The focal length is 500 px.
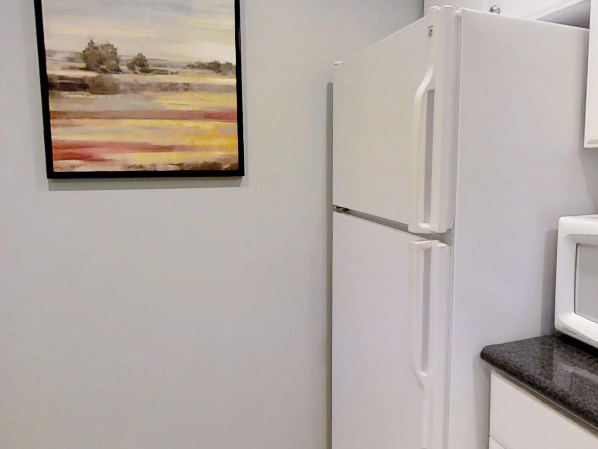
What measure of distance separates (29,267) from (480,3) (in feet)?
5.78

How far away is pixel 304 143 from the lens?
1.99m

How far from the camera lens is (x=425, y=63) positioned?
1.19 metres

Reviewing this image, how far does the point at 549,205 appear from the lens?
4.18 feet

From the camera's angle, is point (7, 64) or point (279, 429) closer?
point (7, 64)

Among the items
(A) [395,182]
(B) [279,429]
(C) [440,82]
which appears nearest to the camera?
(C) [440,82]

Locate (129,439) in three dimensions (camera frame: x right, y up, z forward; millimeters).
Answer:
(-607, -795, 1967)

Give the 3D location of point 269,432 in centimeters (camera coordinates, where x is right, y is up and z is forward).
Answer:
(-11, -86, 211)

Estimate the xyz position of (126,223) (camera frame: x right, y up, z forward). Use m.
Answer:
(-0.59, 0.01, 1.87)

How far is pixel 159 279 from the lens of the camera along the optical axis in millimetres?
1918

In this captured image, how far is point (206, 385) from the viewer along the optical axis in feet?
6.60

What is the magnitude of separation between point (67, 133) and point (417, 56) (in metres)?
1.18

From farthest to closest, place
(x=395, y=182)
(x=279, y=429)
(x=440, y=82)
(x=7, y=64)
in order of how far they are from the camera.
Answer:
1. (x=279, y=429)
2. (x=7, y=64)
3. (x=395, y=182)
4. (x=440, y=82)

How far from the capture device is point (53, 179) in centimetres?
178

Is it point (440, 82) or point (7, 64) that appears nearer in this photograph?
point (440, 82)

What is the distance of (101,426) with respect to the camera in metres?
1.93

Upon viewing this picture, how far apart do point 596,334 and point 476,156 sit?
0.53 meters

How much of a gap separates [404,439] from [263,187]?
3.40 feet

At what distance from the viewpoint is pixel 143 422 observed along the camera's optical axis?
6.46 feet

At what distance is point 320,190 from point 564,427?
4.17 feet

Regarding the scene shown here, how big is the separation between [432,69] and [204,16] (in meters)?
0.98

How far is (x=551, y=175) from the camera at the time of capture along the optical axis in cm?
127

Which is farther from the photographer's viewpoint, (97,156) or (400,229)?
(97,156)
